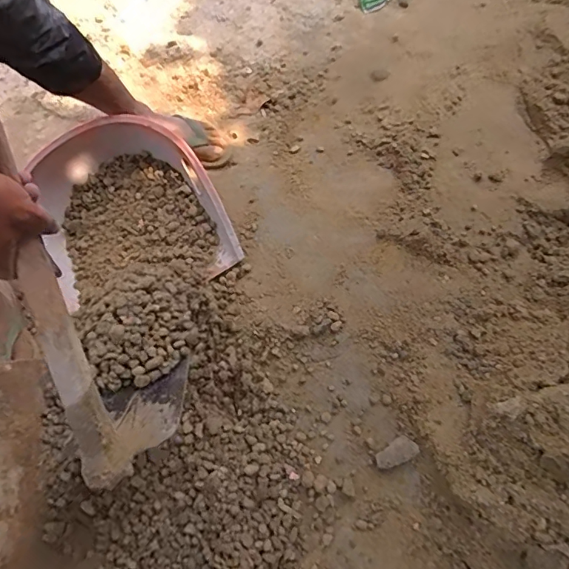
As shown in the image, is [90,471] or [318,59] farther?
[318,59]

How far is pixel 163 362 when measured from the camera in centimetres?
75.4

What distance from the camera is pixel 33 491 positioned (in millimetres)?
749

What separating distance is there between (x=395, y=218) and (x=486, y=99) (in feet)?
1.373

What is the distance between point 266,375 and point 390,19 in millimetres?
990

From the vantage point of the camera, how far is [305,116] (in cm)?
111.8

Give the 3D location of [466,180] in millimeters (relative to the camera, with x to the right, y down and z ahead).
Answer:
(413, -236, 1035)

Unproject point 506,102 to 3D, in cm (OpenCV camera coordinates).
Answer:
(54.3, -44.5, 111.6)

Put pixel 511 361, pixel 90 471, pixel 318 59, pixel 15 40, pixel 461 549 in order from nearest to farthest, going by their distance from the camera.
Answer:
pixel 90 471
pixel 15 40
pixel 461 549
pixel 511 361
pixel 318 59

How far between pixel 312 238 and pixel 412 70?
0.538m

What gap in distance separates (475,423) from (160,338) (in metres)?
0.592

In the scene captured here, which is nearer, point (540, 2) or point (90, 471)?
point (90, 471)

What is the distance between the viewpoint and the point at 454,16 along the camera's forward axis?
1.248 m

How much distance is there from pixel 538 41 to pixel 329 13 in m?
0.550

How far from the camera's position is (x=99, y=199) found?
41.06 inches

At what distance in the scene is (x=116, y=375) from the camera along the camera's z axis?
0.737 metres

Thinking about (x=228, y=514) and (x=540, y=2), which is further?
(x=540, y=2)

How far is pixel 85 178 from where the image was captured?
1.045 meters

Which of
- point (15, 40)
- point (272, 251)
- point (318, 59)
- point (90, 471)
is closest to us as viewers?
point (90, 471)

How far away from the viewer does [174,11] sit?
1.202 metres

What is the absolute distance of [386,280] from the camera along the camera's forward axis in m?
0.957

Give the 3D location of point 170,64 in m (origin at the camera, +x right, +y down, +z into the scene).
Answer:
(-0.289, -0.559, 1.157)

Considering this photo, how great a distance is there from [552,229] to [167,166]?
0.867m
